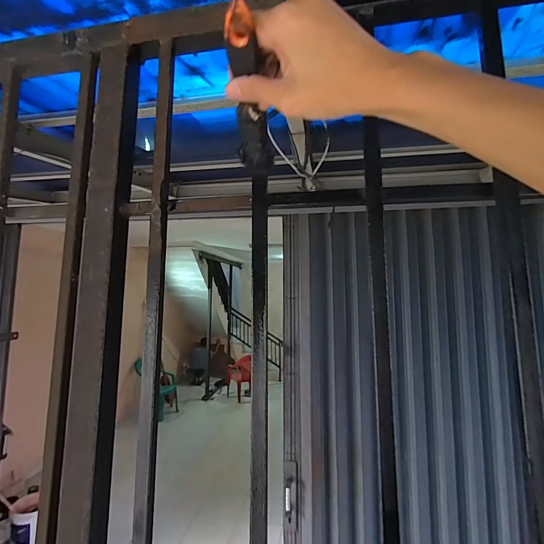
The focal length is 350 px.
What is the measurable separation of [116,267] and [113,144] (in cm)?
14.3

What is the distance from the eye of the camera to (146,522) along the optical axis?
351mm

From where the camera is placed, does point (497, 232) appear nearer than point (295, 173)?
Yes

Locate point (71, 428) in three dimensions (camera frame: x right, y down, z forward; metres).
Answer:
(-0.213, 0.159, 0.367)

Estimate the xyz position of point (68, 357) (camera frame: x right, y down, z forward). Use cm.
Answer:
(-22.5, 8.8, 37.4)

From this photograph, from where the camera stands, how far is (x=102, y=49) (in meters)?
0.384

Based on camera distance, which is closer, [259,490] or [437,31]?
[259,490]

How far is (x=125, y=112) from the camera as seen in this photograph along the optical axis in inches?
15.21

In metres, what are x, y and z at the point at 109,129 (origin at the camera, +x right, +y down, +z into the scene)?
(-0.193, -0.171, 0.377)

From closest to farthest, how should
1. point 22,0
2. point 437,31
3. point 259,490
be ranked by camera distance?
1. point 259,490
2. point 22,0
3. point 437,31

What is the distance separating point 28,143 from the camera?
907 mm

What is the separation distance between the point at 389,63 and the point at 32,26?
0.664 meters

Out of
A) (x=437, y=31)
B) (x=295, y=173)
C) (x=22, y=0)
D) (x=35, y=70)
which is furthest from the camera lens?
(x=295, y=173)

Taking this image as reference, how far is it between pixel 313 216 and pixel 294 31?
1.588 m

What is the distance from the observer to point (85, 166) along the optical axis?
383 millimetres

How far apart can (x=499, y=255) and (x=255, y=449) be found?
1.471ft

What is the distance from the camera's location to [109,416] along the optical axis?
1.244 ft

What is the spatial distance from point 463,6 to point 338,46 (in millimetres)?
251

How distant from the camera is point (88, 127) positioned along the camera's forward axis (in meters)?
0.387

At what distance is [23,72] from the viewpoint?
416 mm

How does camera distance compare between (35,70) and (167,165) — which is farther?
(35,70)

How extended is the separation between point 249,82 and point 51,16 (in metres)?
0.532

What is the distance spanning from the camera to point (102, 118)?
38.2cm
